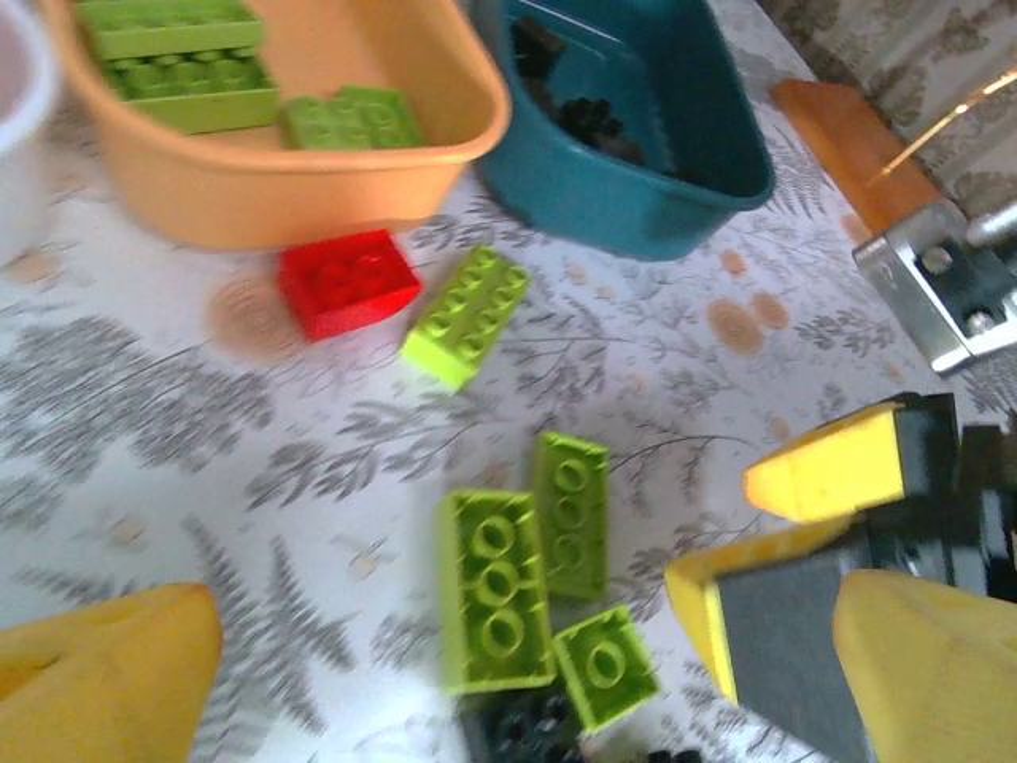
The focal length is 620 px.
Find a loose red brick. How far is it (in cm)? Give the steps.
Pixel: (348, 283)
Edges: (285, 301), (407, 262)
Size in pixels = √((407 − 285)² + (301 − 262)²) = 128 px
Actual size ≈ 5.1 cm
Distance from the camera = focal length × actual size / size in pixels = 620 × 5.1 / 128 = 24.7 cm
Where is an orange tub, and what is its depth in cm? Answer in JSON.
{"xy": [285, 177], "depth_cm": 20.9}
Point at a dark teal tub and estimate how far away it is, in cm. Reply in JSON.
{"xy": [636, 207], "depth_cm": 30.8}
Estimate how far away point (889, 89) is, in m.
0.633
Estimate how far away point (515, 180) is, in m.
0.305
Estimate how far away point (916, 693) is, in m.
0.076
